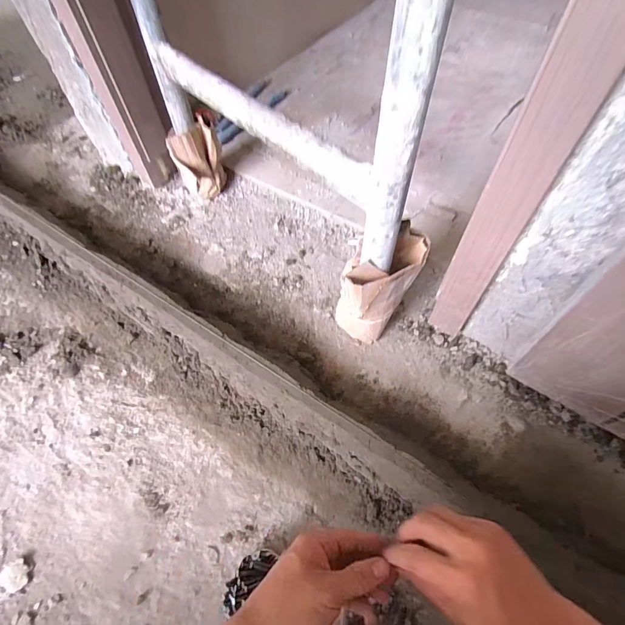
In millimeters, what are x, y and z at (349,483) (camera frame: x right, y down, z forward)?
(61, 278, 597)

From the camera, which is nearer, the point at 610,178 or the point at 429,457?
the point at 610,178

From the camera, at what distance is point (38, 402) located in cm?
69.8

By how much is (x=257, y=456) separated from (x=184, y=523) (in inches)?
5.78

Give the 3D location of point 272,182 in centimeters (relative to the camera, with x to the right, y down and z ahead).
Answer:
(-10.7, -34.8, 98.4)

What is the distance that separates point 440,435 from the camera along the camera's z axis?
0.628m

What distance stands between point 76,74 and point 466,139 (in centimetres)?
99.2

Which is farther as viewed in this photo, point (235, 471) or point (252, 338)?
point (252, 338)

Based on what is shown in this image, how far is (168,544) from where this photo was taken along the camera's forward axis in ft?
1.836

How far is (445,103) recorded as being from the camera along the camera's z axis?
3.878 feet

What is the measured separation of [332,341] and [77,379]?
508 mm

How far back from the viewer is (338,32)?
1.337m

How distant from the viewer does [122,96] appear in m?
0.810

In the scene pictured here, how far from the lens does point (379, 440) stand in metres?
0.570

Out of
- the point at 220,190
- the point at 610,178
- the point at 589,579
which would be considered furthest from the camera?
the point at 220,190

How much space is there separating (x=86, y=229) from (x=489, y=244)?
3.032 feet

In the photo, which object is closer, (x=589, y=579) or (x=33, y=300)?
(x=589, y=579)

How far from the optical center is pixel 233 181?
1008 millimetres

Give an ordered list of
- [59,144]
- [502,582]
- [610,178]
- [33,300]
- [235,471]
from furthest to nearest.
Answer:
[59,144]
[33,300]
[235,471]
[610,178]
[502,582]

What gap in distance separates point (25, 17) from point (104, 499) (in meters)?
1.007

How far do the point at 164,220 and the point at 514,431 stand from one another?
90.7 cm

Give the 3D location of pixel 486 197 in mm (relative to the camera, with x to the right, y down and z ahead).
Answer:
(228, -151, 480)

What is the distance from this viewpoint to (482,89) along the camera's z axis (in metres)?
1.148
